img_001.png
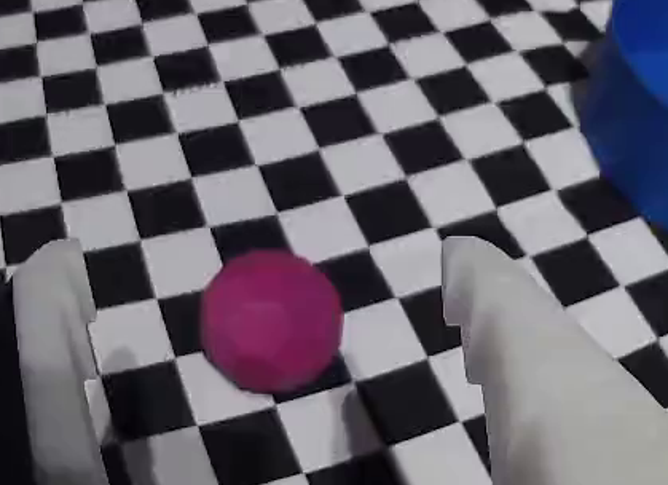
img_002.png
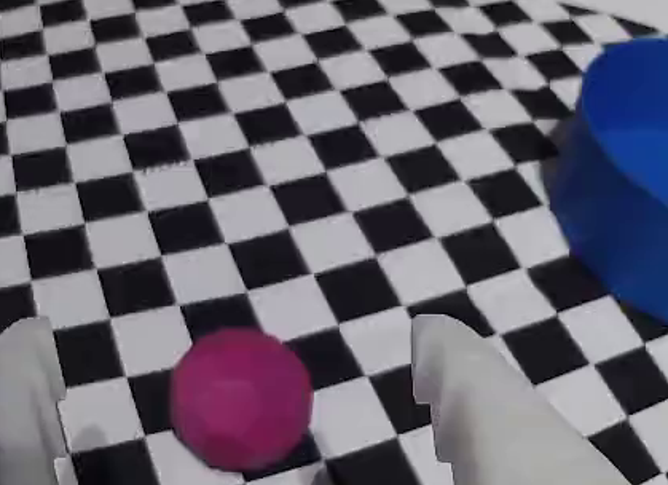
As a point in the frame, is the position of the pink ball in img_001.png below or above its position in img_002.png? above
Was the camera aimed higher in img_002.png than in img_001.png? yes
